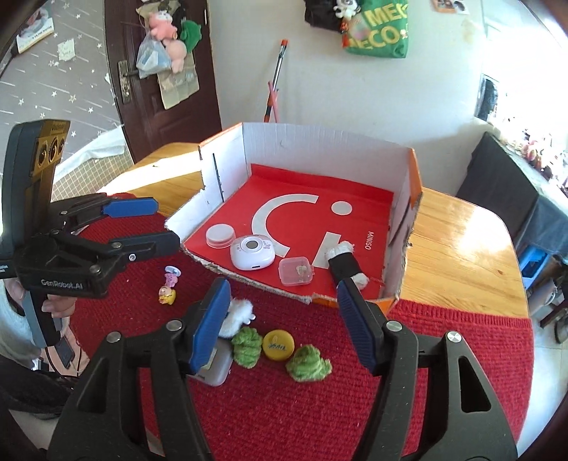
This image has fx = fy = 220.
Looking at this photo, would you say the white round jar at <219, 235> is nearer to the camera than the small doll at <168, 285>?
no
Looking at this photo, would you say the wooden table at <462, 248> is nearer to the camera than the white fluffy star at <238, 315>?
no
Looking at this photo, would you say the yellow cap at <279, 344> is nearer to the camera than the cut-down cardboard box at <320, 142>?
yes
